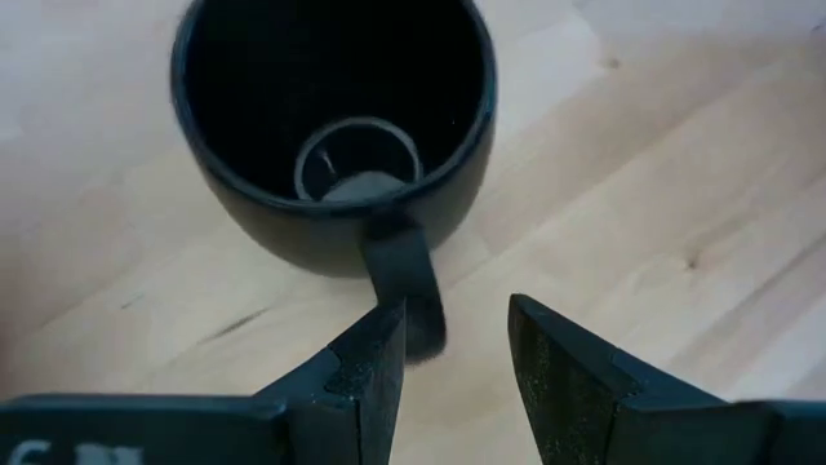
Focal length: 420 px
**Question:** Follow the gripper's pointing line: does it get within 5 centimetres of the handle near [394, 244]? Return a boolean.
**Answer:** true

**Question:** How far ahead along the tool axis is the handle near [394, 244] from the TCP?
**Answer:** 0.9 centimetres

